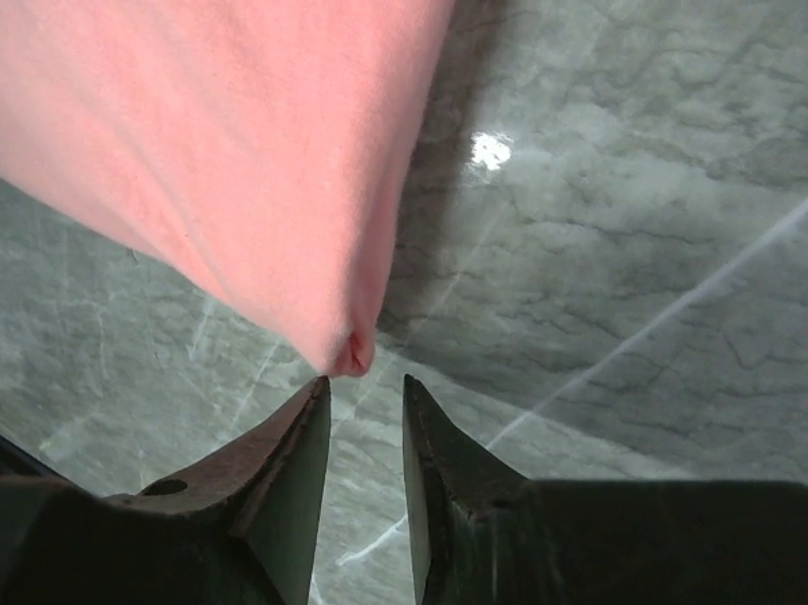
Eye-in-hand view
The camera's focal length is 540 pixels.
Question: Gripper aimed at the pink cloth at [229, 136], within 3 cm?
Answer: Nope

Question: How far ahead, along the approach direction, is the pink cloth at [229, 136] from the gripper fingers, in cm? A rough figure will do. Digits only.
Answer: 3

